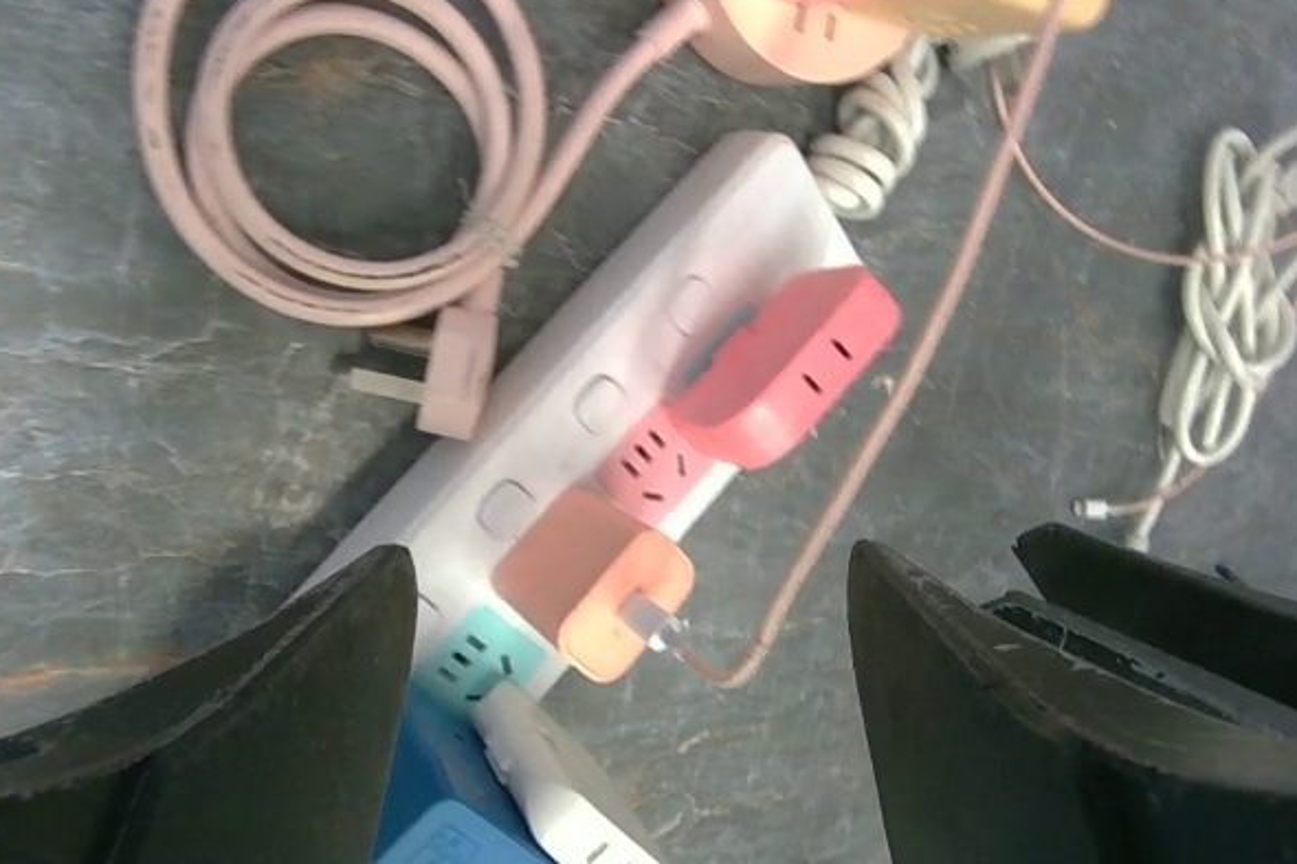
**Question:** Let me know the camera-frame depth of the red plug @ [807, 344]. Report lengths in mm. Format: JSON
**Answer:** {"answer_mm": 250}

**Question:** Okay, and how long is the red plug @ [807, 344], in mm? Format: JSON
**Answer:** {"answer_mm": 64}

